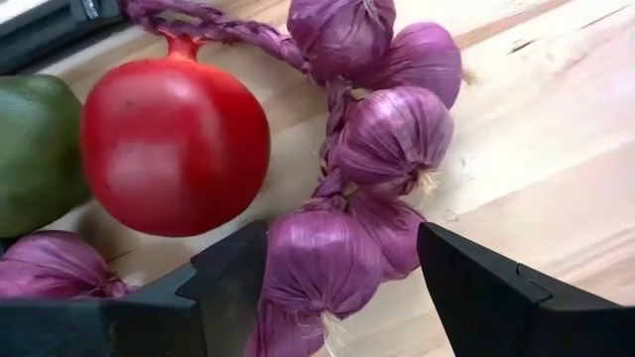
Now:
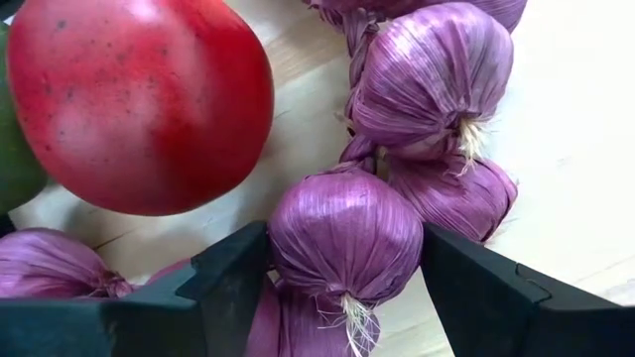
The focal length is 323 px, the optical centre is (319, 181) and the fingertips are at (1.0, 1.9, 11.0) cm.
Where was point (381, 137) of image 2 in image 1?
[360, 175]
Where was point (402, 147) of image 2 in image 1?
[375, 184]
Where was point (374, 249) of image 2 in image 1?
[350, 274]
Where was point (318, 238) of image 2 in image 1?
[307, 265]
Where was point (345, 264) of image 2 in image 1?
[327, 286]
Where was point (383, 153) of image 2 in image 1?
[349, 192]
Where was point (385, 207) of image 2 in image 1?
[358, 241]
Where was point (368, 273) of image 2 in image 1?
[344, 292]
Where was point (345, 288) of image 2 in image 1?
[325, 305]
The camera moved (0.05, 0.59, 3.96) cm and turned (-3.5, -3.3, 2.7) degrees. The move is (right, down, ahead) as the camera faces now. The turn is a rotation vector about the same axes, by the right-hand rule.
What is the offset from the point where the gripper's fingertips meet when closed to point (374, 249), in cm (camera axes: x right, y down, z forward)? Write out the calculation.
Same point in image 1: (350, 274)
Lens distortion: small
Corrected for the turn = (350, 274) rotated by (3.5, 3.3, -2.7) degrees = (372, 252)
Parallax in y = 252 - 249 = 3 px, too small to triangulate
Depth ≈ 9.2 cm
Right of the camera = (x - centre x) * depth / focal length = (374 - 319) * 9.2 / 323 = 1.6 cm
Down from the camera = (y - centre y) * depth / focal length = (249 - 181) * 9.2 / 323 = 1.9 cm
From the fingertips = (right, down, depth) - fingertips = (1.6, 1.9, 9.2) - (1.0, 1.9, 11.0) = (0.6, 0.0, -1.8) cm
Between the fingers? yes
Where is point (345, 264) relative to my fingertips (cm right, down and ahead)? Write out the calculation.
Same point in image 1: (327, 286)
Lens distortion: small
Corrected for the turn = (327, 286) rotated by (3.5, 3.3, -2.7) degrees = (350, 264)
Parallax in x = 350 - 345 = 5 px, too small to triangulate
Depth ≈ 9.3 cm
Right of the camera = (x - centre x) * depth / focal length = (345 - 319) * 9.3 / 323 = 0.7 cm
Down from the camera = (y - centre y) * depth / focal length = (264 - 181) * 9.3 / 323 = 2.4 cm
From the fingertips = (right, down, depth) - fingertips = (0.7, 2.4, 9.3) - (1.0, 1.9, 11.0) = (-0.3, 0.5, -1.7) cm
Between the fingers? yes
